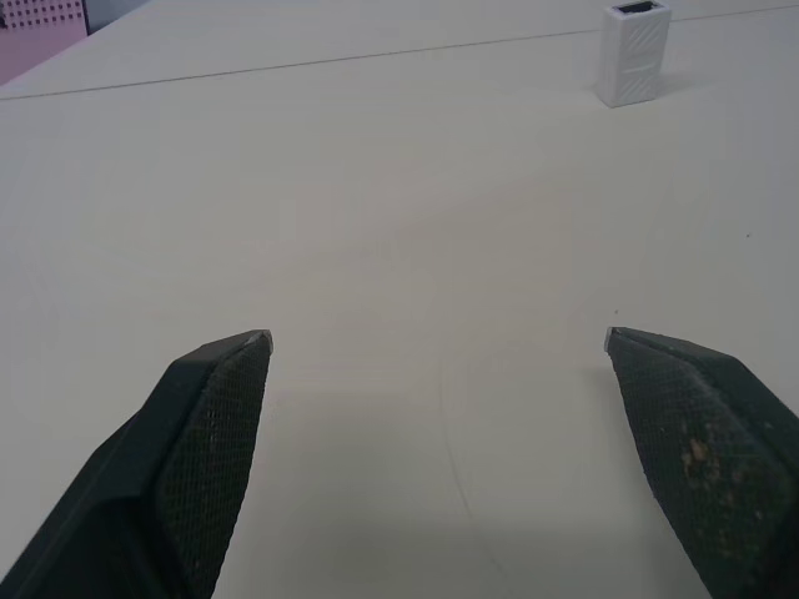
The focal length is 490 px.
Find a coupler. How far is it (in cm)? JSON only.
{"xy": [634, 51], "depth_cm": 19.8}
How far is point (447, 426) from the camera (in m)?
0.115
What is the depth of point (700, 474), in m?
0.070
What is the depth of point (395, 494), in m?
0.104
